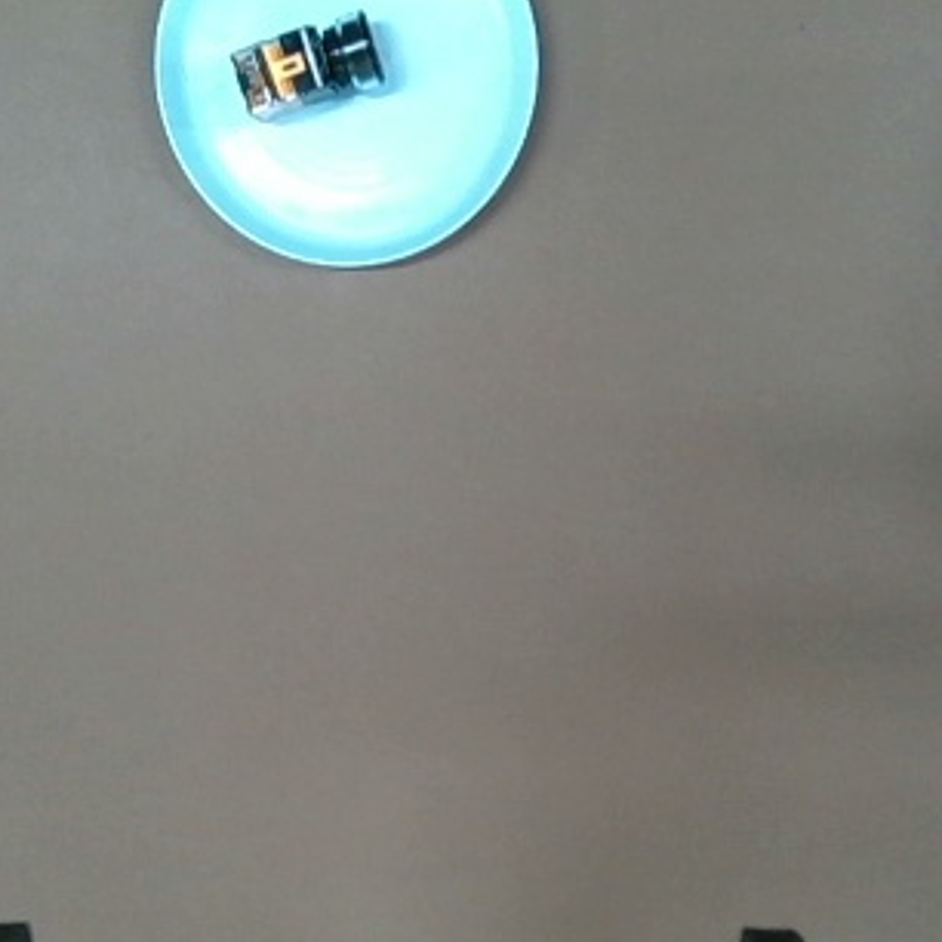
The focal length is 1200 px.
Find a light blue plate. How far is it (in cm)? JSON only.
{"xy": [367, 177], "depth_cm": 59.1}
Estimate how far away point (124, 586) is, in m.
0.65
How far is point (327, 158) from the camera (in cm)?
59.0
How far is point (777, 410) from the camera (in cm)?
61.0
